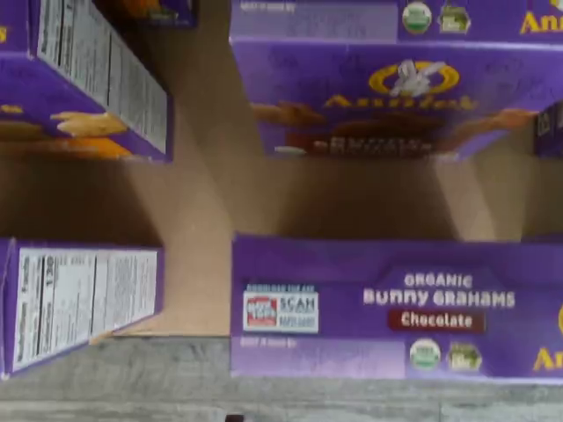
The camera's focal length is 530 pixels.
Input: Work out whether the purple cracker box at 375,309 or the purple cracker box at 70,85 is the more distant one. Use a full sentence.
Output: Between the purple cracker box at 375,309 and the purple cracker box at 70,85, the greater distance from the camera belongs to the purple cracker box at 70,85.
